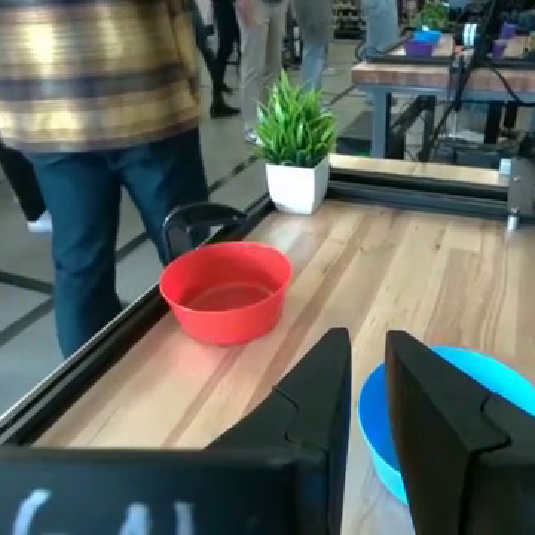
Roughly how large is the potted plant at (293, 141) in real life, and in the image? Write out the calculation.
Physical size ≈ 15.5 cm
Endpoints: (283, 209), (302, 91)
Apparent size = √((302 - 283)² + (209 - 91)²) = 120 px
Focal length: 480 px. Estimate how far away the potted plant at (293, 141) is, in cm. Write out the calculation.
Depth = focal length · physical size / apparent size = 480 · 15.5 / 120 = 62.0 cm
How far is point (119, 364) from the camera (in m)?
0.413
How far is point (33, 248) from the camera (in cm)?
229.5
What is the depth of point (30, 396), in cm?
36.0
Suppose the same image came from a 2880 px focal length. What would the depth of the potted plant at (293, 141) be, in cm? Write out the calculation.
Depth = focal length · physical size / apparent size = 2880 · 15.5 / 120 = 372.0 cm
